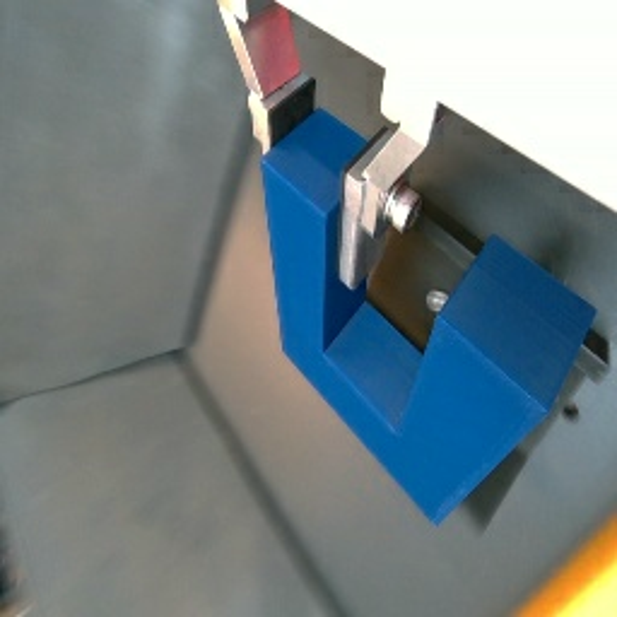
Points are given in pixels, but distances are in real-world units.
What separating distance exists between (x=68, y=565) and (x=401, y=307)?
33.2 centimetres

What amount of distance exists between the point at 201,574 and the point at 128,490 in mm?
95

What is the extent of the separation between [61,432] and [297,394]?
0.26 metres

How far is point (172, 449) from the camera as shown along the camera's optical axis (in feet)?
1.18

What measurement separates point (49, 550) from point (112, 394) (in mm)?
116

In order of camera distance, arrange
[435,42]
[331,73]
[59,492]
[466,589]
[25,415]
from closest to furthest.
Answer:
[435,42]
[466,589]
[331,73]
[59,492]
[25,415]

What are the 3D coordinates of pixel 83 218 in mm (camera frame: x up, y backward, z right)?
(61, -339, -199)

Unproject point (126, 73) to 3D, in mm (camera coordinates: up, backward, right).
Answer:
(141, -298, -140)

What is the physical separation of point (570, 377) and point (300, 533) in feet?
0.72

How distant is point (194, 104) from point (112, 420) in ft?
0.82

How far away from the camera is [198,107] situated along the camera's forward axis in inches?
12.07

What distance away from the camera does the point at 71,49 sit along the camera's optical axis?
0.958 feet

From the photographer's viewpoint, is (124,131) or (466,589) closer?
(466,589)

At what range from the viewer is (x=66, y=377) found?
15.77 inches

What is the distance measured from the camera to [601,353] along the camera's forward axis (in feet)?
0.49

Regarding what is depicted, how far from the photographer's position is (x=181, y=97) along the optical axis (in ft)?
1.00

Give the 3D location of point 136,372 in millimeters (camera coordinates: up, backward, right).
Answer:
(-52, -403, -178)

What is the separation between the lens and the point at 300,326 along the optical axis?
0.586ft

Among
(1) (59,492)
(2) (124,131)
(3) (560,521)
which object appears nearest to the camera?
(3) (560,521)

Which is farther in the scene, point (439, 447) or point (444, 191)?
point (444, 191)

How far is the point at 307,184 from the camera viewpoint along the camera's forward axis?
12.6 centimetres

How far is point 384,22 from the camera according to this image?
0.08 m
